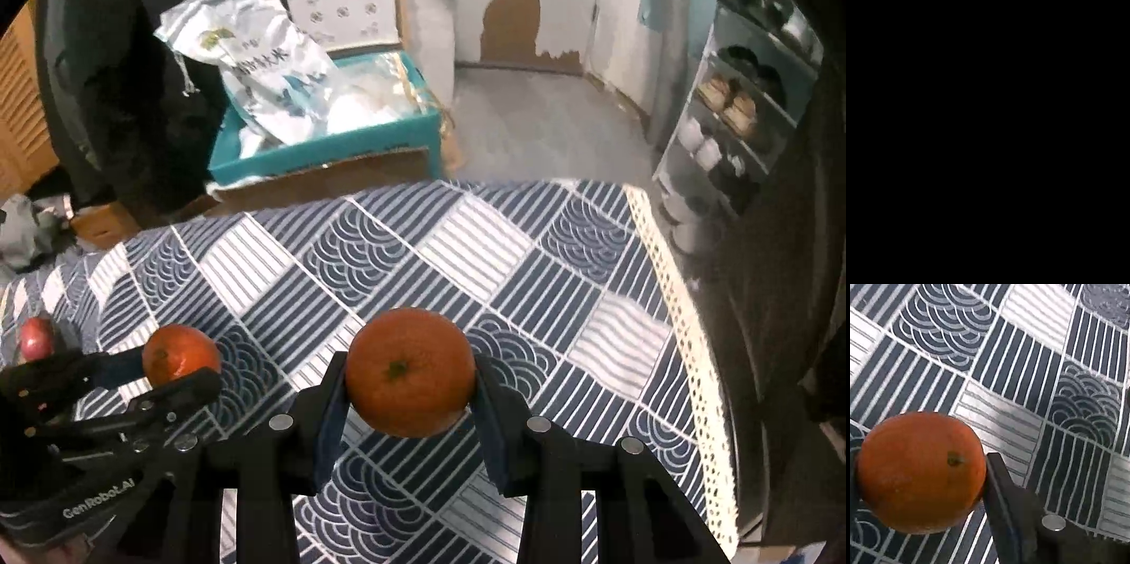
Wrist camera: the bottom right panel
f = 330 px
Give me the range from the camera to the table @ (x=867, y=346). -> Roughly 0.222 m.
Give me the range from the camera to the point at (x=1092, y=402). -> Roughly 0.293 m.
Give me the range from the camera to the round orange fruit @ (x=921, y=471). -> Roughly 0.093 m.
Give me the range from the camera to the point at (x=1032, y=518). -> Roughly 0.087 m.
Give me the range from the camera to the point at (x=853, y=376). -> Roughly 0.214 m.
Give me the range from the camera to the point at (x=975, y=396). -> Roughly 0.249 m.
